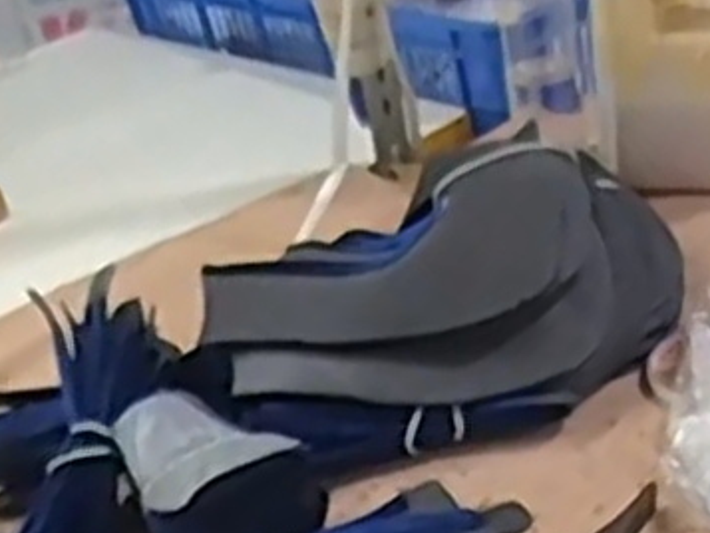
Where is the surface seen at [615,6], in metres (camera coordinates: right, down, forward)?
(0.170, -0.171, 0.898)

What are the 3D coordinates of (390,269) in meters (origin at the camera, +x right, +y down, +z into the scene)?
(0.021, 0.002, 0.791)

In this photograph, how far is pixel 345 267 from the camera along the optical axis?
808 mm

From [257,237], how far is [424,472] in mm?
299

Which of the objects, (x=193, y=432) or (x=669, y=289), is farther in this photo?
(x=669, y=289)

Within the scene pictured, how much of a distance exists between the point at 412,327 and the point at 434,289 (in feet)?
0.09

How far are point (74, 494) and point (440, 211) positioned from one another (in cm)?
25.3

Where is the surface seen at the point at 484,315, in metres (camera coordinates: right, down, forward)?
(0.070, 0.026, 0.751)

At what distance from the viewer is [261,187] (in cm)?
107.9

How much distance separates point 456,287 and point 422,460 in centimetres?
9.8

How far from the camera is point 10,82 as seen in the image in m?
1.42

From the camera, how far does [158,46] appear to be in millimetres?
1423

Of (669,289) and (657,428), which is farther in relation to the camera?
(669,289)

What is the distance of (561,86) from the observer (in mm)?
1039

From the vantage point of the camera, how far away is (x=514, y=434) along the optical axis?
2.451 feet

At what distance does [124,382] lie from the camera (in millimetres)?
766

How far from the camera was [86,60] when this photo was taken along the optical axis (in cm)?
144.5

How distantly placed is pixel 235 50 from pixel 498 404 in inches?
28.43

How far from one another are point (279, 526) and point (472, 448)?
4.67 inches

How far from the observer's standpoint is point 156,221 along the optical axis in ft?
3.52
